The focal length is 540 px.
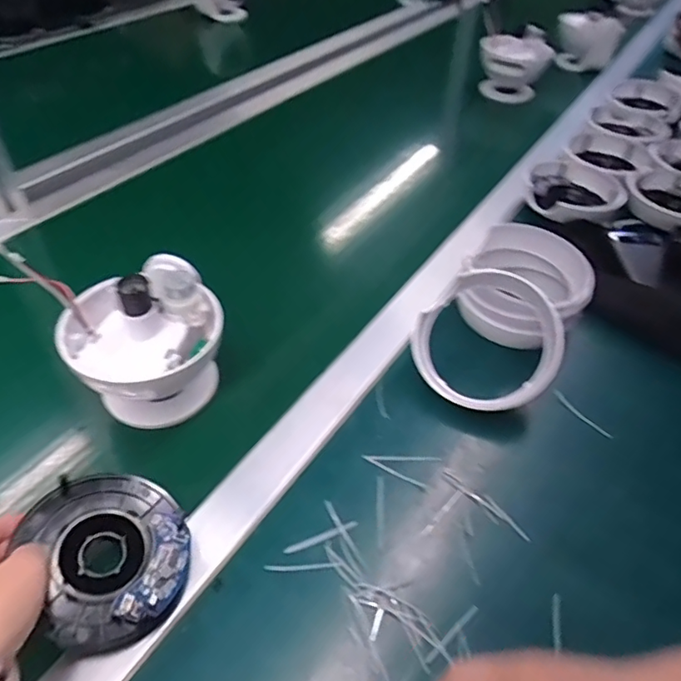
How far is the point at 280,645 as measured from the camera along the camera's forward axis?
1.069ft

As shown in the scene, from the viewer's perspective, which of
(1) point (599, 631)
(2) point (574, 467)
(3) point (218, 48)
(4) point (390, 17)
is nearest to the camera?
(1) point (599, 631)

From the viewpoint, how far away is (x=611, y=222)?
67.2cm

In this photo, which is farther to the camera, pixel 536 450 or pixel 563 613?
pixel 536 450

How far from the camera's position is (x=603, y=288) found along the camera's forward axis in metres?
0.548

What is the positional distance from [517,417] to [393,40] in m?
1.479

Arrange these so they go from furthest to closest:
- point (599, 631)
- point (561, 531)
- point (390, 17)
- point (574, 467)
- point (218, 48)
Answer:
point (390, 17)
point (218, 48)
point (574, 467)
point (561, 531)
point (599, 631)

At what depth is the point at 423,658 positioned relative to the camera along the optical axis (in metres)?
0.324

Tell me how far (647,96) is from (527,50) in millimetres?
239

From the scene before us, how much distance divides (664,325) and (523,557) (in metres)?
0.293

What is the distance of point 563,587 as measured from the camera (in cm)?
35.6

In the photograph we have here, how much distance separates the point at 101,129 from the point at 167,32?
432 mm

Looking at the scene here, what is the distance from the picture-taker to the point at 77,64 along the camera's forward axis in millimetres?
1262

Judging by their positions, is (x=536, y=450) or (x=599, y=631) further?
(x=536, y=450)

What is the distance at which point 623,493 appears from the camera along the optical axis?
41.0 cm

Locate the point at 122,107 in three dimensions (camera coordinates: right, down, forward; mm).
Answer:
(-573, -613, 1417)

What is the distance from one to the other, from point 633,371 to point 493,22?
76.1 cm

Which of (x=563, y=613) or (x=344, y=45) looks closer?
(x=563, y=613)

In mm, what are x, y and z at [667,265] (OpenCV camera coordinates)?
(335, -77, 551)

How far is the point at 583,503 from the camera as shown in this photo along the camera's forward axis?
0.406 meters

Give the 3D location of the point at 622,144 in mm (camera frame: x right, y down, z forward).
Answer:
(408, -284, 779)

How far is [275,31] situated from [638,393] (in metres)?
1.820

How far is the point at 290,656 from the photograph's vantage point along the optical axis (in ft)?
1.057
